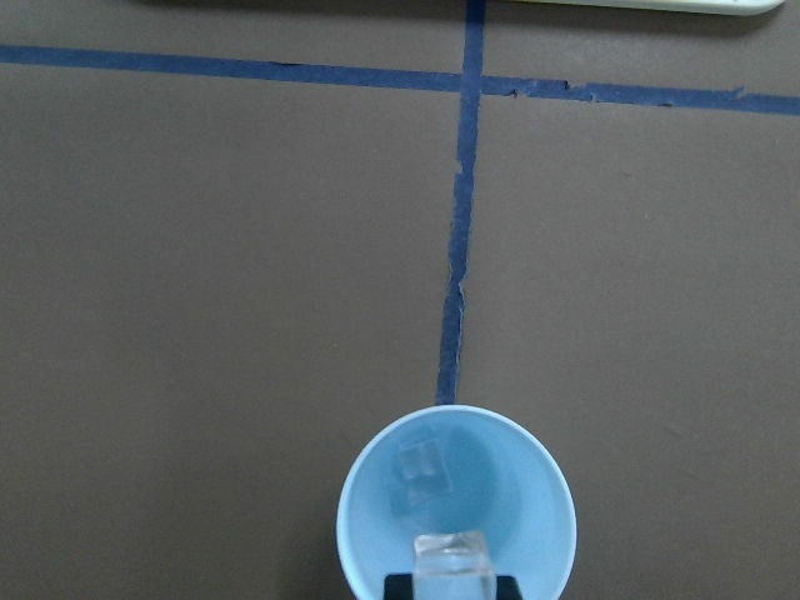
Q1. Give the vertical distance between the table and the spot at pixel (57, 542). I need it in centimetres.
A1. It's 0.0 centimeters up.

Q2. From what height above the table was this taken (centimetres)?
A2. The camera is at 27.7 centimeters.

